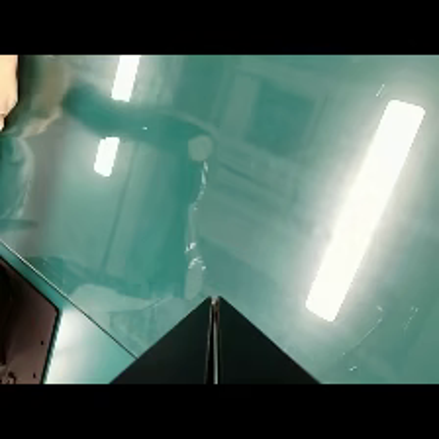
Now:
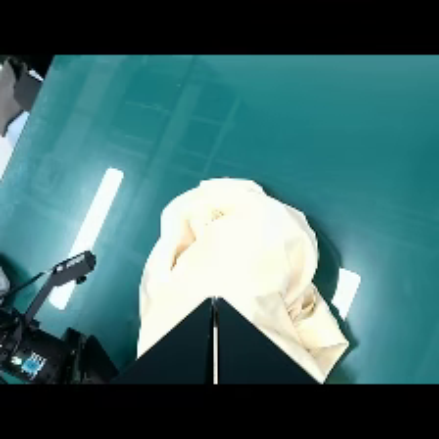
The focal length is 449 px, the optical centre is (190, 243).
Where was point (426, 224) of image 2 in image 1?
out of view
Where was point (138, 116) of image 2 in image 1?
out of view
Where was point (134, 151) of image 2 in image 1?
out of view
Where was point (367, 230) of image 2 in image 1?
out of view
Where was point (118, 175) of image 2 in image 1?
out of view
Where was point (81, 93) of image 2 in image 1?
out of view
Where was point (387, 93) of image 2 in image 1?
out of view
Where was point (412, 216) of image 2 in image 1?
out of view
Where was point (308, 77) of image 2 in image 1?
out of view
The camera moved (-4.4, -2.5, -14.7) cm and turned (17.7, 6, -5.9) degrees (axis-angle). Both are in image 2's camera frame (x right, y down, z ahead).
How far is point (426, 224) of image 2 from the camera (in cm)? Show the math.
Same point in image 1: out of view, so can't triangulate
Depth by eye ≈ 41.9 cm
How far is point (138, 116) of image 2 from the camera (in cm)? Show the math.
Same point in image 1: out of view, so can't triangulate
Depth by eye ≈ 66.3 cm
